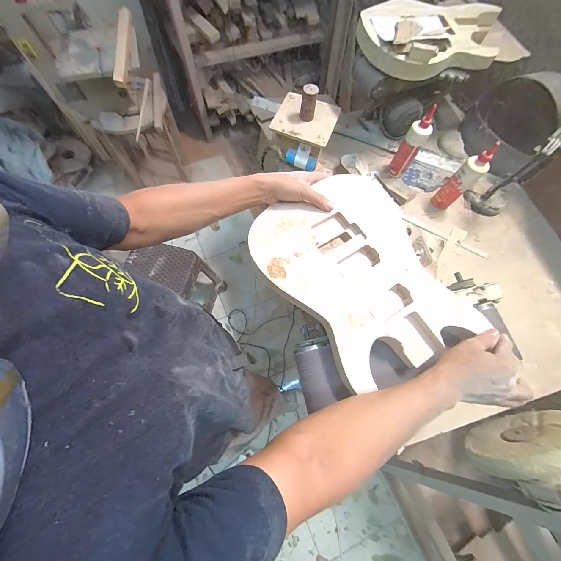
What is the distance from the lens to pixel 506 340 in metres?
0.396

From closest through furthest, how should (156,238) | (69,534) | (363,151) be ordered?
(69,534) → (156,238) → (363,151)

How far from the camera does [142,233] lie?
38.1cm

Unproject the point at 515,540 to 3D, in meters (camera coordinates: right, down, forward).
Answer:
(0.892, 0.989, 0.925)

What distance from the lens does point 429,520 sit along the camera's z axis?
3.455ft

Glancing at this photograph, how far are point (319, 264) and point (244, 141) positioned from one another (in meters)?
1.748

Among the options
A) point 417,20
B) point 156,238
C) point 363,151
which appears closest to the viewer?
point 156,238

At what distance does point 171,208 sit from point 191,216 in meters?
0.032

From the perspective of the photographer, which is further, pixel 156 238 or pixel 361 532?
pixel 361 532

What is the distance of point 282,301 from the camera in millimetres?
1424

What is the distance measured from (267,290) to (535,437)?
1.190 metres

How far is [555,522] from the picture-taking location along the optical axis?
0.558 m

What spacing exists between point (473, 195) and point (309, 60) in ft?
4.759

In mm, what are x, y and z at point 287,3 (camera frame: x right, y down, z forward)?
(42, -1564, 1371)

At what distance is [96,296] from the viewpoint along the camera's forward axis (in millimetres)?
208

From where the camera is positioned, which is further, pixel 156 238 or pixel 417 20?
pixel 417 20

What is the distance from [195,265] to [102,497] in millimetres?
961

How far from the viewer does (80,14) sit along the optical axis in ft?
2.827

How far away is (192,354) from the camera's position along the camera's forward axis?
0.347 meters

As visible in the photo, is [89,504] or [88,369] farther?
[88,369]

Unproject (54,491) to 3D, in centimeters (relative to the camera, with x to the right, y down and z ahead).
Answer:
(-11.3, 10.6, 12.2)

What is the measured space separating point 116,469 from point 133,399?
0.044 m

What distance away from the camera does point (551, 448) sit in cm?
50.7
